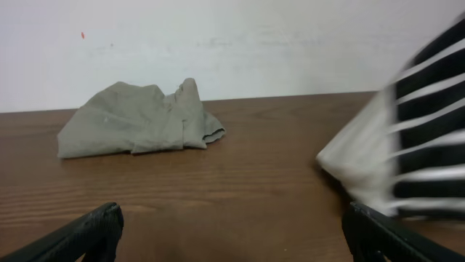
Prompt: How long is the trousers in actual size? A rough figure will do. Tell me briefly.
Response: In real life, the trousers is about 10 inches long.

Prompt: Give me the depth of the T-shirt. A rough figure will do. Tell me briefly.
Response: In camera coordinates, the T-shirt has a depth of 9 inches.

